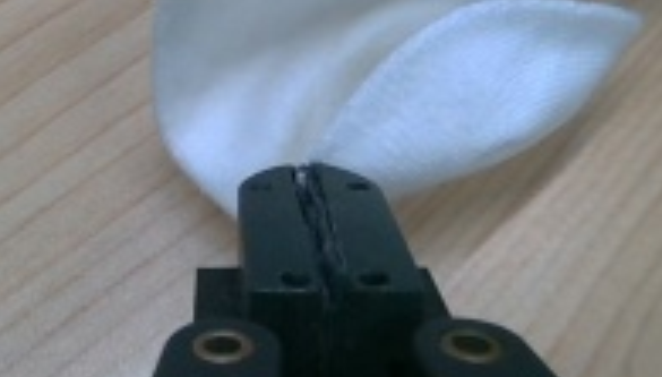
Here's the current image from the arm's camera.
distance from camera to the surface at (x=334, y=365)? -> about 3.0 in
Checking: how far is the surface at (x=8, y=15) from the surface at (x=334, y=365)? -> about 4.1 in
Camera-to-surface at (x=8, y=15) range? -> about 5.5 in
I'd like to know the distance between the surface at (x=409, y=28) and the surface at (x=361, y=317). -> about 2.0 in
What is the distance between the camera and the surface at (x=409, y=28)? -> about 4.4 in
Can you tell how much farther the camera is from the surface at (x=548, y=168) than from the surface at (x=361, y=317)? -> about 2.3 in
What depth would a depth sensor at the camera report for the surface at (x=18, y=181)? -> about 4.9 in
